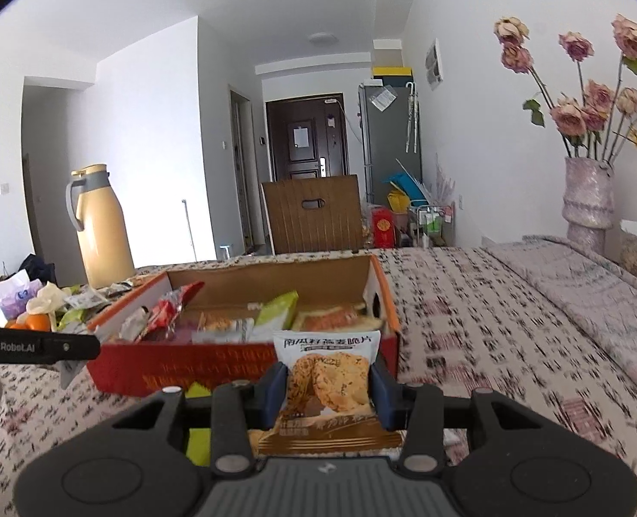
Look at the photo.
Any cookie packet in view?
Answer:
yes
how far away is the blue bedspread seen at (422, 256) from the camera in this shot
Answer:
This image doesn't seem to have a blue bedspread in it.
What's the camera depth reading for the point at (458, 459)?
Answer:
17.4 cm
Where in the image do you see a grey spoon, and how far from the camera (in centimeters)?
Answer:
I can't answer that: there isn't a grey spoon in the photo.
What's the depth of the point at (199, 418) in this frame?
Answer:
8.2 cm
